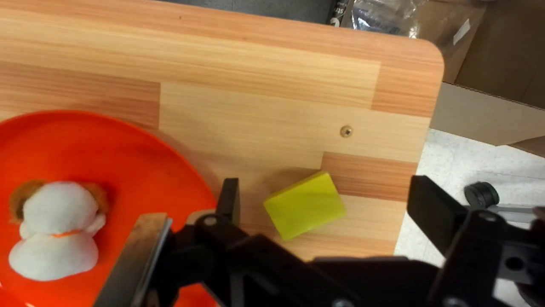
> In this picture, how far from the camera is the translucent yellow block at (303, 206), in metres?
about 0.20 m
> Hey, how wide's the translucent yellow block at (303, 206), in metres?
about 0.03 m
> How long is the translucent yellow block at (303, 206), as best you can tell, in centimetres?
about 5 cm
